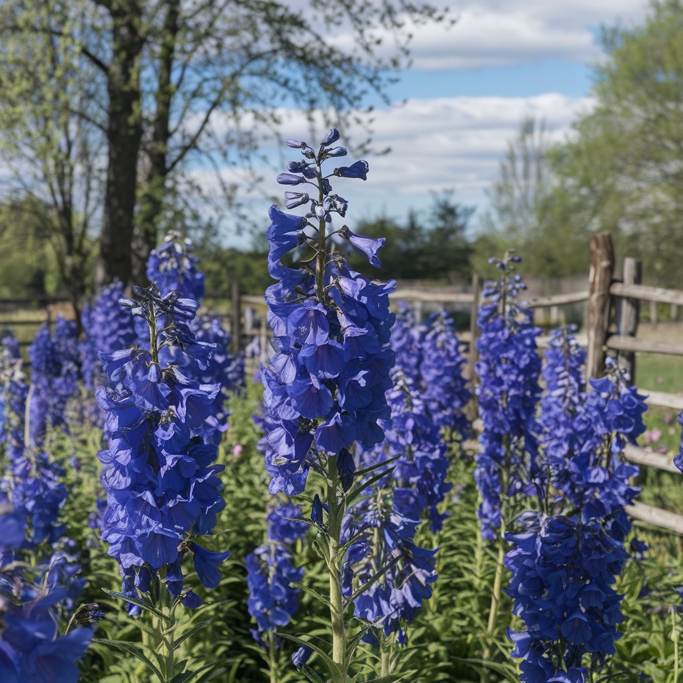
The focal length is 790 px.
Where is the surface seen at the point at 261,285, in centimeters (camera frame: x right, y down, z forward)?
(-175, -123, 1720)

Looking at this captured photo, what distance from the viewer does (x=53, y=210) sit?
17.0m

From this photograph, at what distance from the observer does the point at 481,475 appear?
4.32m

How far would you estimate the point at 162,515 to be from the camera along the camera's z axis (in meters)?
2.14

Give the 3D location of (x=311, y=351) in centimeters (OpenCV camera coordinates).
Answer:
(-8, 3, 199)

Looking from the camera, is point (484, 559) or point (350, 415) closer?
point (350, 415)

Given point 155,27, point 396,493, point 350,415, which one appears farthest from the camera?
point 155,27

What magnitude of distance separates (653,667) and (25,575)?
2.63 metres

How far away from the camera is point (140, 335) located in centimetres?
566

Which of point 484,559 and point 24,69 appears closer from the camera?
point 484,559

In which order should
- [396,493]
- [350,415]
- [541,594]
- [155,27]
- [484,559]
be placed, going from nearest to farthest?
1. [350,415]
2. [541,594]
3. [396,493]
4. [484,559]
5. [155,27]

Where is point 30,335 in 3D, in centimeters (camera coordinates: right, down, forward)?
(-999, -18, 2539)

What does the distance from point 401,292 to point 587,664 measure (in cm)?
725

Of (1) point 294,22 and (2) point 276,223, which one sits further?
(1) point 294,22

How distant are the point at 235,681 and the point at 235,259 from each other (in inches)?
456

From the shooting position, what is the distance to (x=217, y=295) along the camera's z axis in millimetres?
15844

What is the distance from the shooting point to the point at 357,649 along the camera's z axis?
325cm

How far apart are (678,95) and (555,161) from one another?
5.81m

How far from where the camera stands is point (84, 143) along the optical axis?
1728 cm

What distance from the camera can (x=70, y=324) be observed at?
9.87 meters

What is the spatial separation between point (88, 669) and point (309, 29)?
11214 mm

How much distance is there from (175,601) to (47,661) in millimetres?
1157

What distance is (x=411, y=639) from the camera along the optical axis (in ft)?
12.1
